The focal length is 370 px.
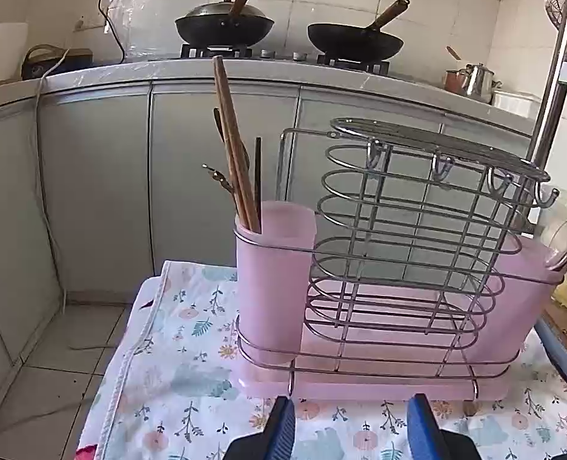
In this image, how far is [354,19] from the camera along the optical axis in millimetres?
1355

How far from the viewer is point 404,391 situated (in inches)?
11.46

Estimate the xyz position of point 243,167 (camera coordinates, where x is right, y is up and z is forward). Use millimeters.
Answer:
(-26, 40, 236)

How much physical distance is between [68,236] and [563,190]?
1.330 meters

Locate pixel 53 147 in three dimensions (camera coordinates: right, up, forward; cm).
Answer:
(-70.8, 28.8, 97.1)

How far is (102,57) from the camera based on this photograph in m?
1.371

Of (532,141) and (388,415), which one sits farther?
(532,141)

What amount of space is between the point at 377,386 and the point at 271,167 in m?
0.802

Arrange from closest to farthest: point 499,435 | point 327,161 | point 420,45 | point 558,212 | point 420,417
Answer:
point 420,417, point 499,435, point 558,212, point 327,161, point 420,45

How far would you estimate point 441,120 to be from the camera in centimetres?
96.1

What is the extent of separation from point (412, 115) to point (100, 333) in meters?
1.146

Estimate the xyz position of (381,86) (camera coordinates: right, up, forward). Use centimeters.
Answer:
(23.9, 39.1, 92.4)

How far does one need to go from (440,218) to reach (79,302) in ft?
4.137

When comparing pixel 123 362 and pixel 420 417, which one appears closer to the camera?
pixel 420 417

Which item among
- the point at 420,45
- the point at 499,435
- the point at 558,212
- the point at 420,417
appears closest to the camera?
the point at 420,417

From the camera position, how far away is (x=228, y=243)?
1113 millimetres

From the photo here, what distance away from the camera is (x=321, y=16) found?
135.4cm

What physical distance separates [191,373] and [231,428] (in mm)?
69

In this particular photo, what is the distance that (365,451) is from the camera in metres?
0.264

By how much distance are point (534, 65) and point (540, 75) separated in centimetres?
6.3

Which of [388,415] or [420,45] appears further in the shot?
[420,45]

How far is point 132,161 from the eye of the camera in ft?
3.299

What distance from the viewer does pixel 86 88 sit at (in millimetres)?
911
